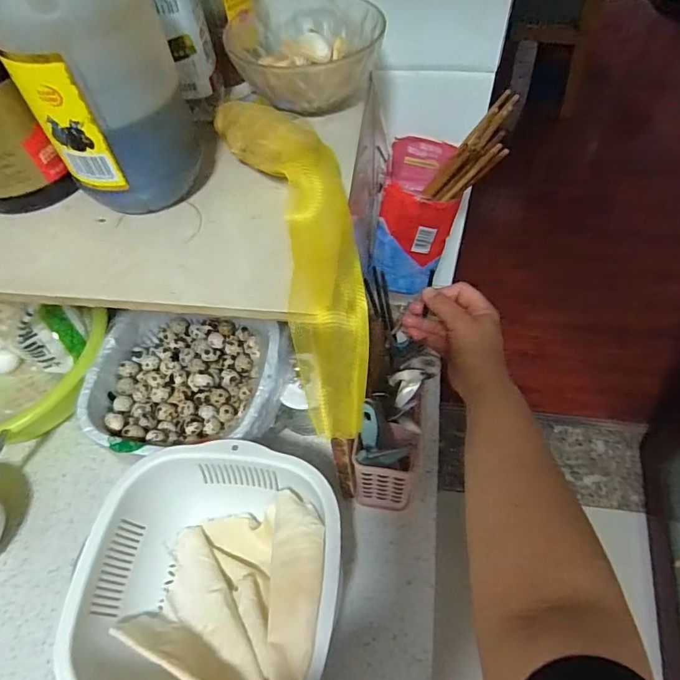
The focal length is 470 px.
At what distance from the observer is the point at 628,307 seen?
5.125 feet

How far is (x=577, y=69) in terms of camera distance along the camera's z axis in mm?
2121

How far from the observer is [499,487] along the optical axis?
382 mm

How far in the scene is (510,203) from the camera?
7.318 feet

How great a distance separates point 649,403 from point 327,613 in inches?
54.45

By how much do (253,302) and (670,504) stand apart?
139.7 cm

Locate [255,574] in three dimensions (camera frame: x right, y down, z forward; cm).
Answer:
(-9.6, 26.7, 54.0)

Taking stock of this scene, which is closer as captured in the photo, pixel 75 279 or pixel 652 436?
pixel 75 279

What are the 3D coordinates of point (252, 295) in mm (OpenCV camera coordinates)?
(-51, -26, 279)

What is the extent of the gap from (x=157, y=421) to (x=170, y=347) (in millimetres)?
117

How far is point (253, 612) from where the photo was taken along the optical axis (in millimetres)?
498

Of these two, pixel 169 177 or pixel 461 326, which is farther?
pixel 461 326

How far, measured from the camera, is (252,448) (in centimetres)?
55.1

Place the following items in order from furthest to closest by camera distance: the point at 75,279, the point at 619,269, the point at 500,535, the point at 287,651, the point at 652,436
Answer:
1. the point at 619,269
2. the point at 652,436
3. the point at 287,651
4. the point at 500,535
5. the point at 75,279

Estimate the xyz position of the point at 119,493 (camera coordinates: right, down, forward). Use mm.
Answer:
(-243, 169, 523)

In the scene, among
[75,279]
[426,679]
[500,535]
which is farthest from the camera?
[426,679]

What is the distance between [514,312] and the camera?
1.726m

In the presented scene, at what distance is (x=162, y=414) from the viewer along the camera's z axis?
64.5cm

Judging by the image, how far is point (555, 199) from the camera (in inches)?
88.09

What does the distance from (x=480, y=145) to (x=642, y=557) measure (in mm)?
1359

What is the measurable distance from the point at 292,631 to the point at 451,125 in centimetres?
51.3

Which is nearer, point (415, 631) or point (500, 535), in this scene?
point (500, 535)

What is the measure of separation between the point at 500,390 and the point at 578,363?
128.5cm
